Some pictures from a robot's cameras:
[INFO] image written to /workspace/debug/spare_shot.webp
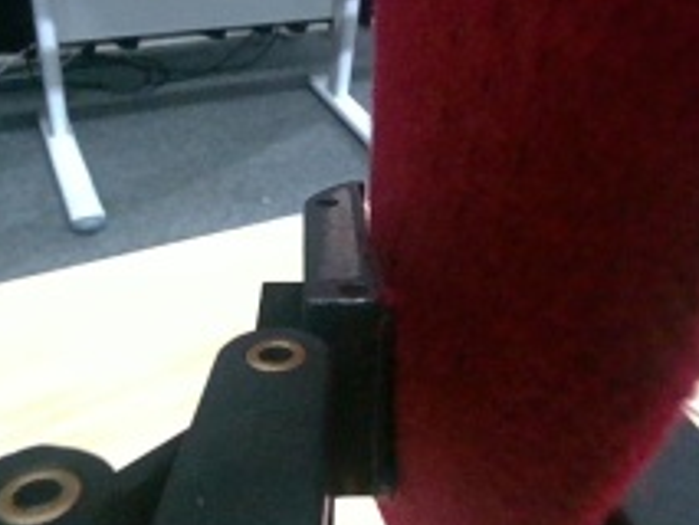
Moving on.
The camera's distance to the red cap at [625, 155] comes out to 4.8 centimetres.
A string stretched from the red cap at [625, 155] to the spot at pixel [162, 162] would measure 165.3 centimetres.
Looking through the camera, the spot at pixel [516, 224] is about 5.9 centimetres away.
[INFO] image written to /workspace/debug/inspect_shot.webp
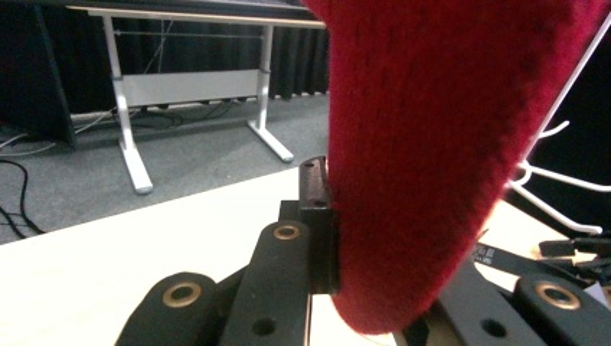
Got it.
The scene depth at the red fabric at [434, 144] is 4.9 centimetres.
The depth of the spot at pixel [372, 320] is 7.8 centimetres.
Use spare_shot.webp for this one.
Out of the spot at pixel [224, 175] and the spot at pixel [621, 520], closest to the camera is the spot at pixel [621, 520].
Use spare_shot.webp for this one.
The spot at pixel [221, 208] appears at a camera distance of 151.0 centimetres.
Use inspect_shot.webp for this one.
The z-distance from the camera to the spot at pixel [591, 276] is 38.8 centimetres.
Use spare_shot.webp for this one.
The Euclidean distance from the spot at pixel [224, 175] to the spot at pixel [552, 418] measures 159.0 centimetres.
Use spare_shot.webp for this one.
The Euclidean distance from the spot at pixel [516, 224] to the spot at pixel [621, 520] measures 2.5 centimetres.
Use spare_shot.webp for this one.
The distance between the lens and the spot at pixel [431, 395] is 8.0 centimetres.
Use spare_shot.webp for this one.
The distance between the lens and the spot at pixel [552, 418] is 6.3 centimetres.
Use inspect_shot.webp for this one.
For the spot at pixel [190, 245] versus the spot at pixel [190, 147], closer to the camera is the spot at pixel [190, 245].
